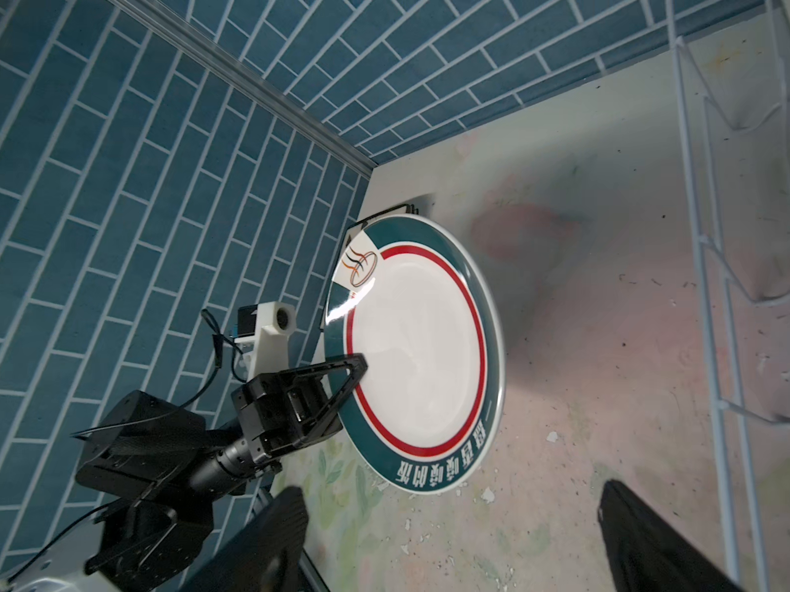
Prompt: How far away does the round plate at [411, 313] sit from the point where this was shot (cm)? Just the number.
Response: 27.9

Prompt: Please say if the round plate at [411, 313] is on the left or right of the tool.
Response: left

